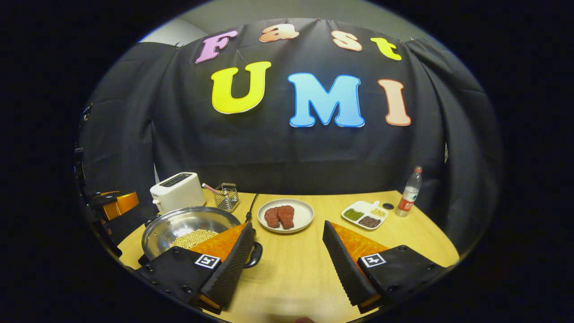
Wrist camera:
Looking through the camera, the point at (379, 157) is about 25.0 in away.
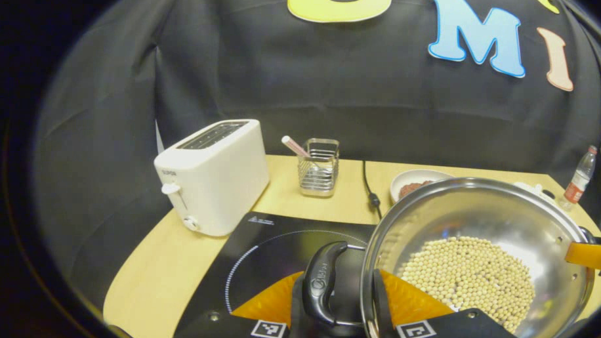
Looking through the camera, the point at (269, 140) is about 26.5 in away.
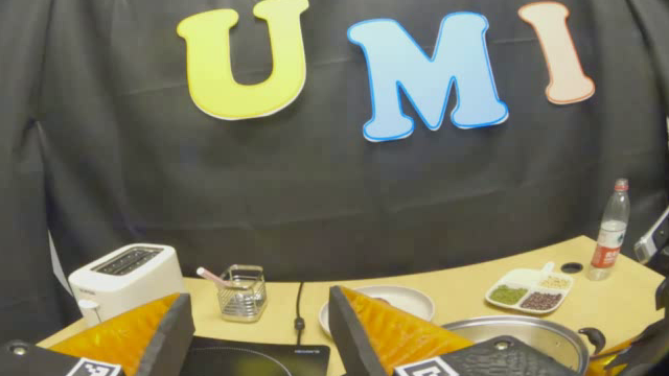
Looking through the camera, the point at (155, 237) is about 31.8 in away.
